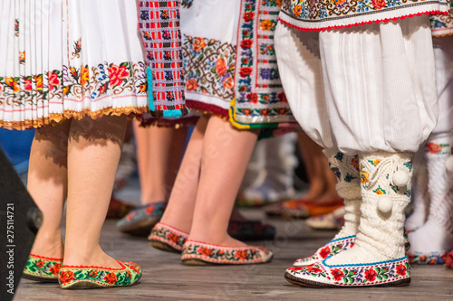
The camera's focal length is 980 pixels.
distance between the shoe sole @ column 329, row 286 and the embroidered shoe @ column 351, row 275 - 0.05 metres.
the shoe sole @ column 329, row 286 tip-to-tip length - 0.25 metres.
